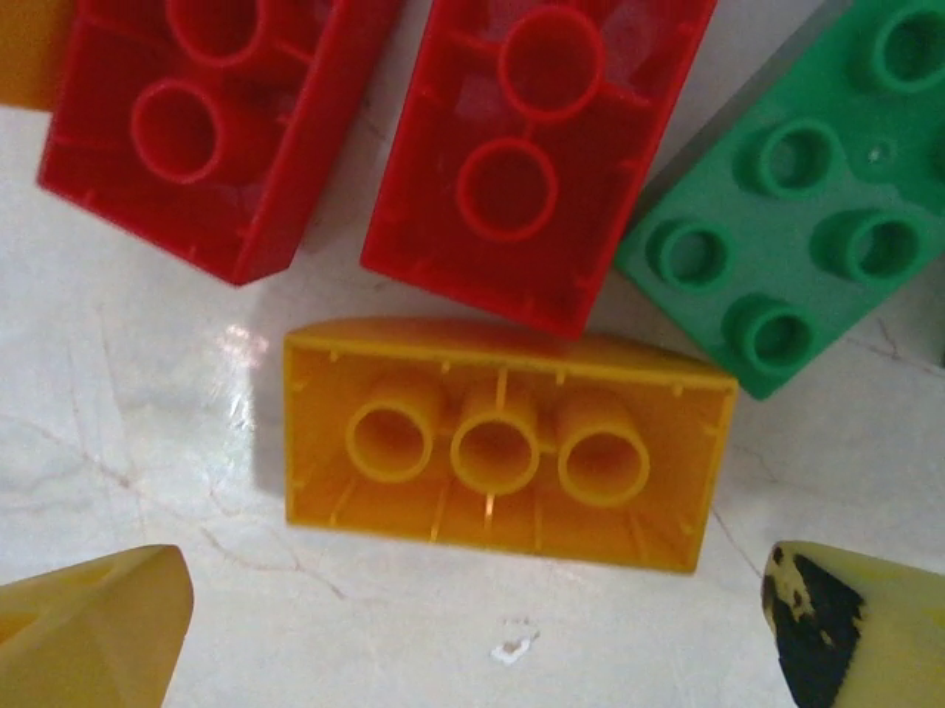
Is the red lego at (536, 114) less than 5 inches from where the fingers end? yes
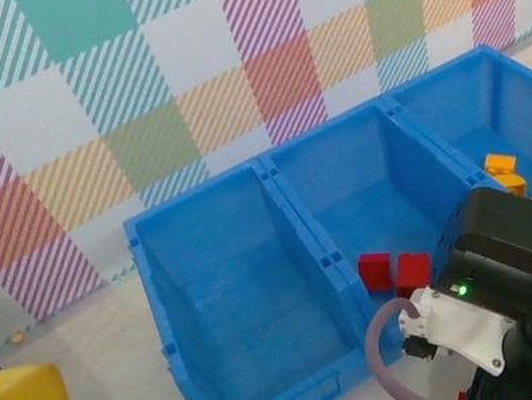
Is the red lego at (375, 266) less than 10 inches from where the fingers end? no
